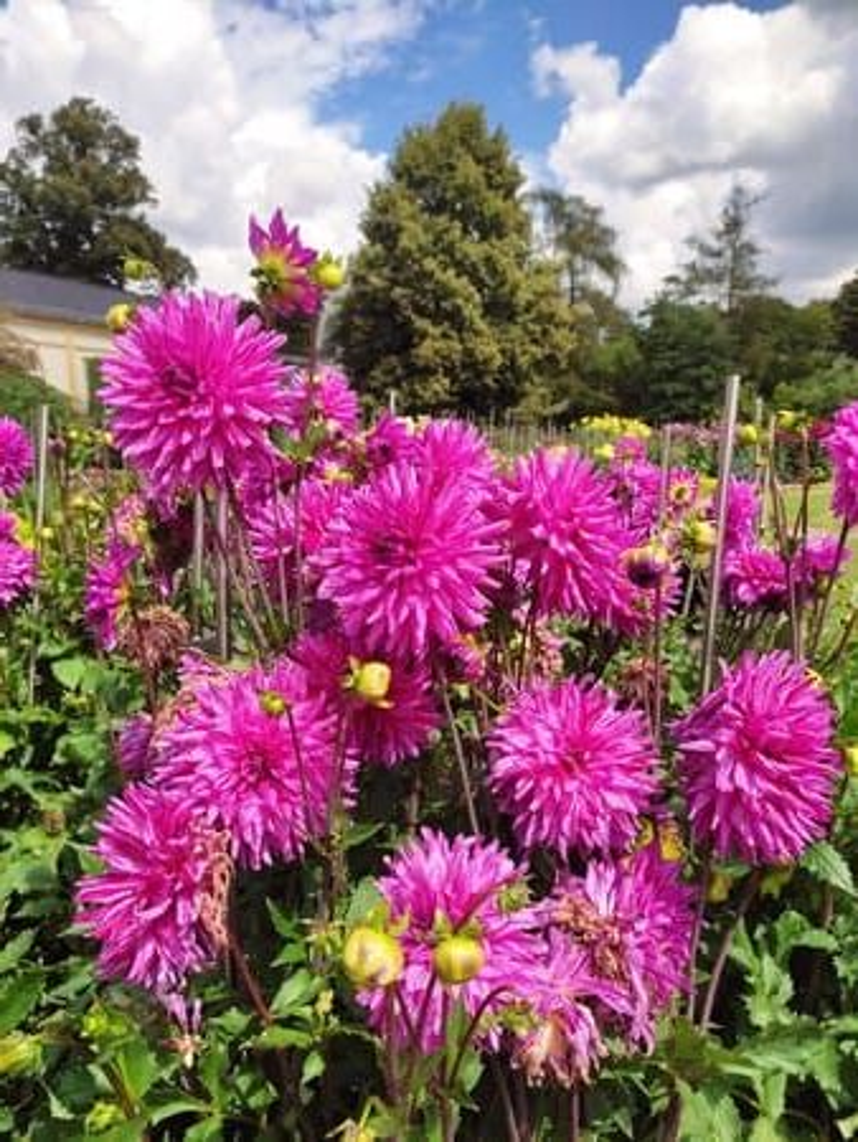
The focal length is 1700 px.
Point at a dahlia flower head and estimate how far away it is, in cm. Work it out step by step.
Location: (450, 909)
Edges: (435, 1049), (468, 838)
Span in the image = √((468 - 435)² + (1049 - 838)²) = 214 px
Real span ≈ 16.9 cm
Depth = focal length × real span / span in the image = 1700 × 16.9 / 214 = 134.3 cm
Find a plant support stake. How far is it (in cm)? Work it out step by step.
Location: (719, 529)
Edges: (704, 691), (734, 374)
Span in the image = √((734 - 704)² + (691 - 374)²) = 318 px
Real span ≈ 32.4 cm
Depth = focal length × real span / span in the image = 1700 × 32.4 / 318 = 173.2 cm
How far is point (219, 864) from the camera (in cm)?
140.2
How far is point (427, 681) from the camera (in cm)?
146.8
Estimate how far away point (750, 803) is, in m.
1.396
